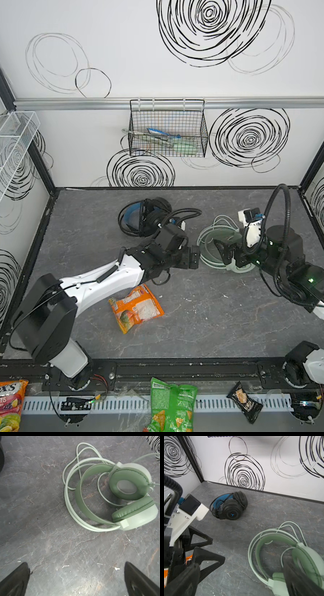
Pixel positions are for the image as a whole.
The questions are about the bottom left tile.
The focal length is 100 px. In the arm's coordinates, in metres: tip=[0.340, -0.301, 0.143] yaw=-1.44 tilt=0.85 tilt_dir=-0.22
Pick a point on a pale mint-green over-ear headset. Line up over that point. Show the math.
Pale mint-green over-ear headset: at (132, 510)
Going straight down, the gripper lands at: (52, 554)
Gap right in the image ≈ 0.151 m
Gap up in the image ≈ 0.081 m
Image right, in the arm's axes = (cos(yaw), sin(yaw)) = (cos(-1.44), sin(-1.44)) = (0.130, -0.991)
Image up, in the arm's axes = (-sin(yaw), cos(yaw)) = (0.991, 0.130)
Move = gap right · image right + gap up · image up = 0.151 · (0.130, -0.991) + 0.081 · (0.991, 0.130) = (0.100, -0.139) m
Goal = tip + move = (0.340, -0.301) + (0.100, -0.139) = (0.440, -0.440) m
Distance to move = √(0.100² + (-0.139)²) = 0.171 m
Already lined up (within 0.02 m)? 0.171 ≥ 0.02, so no
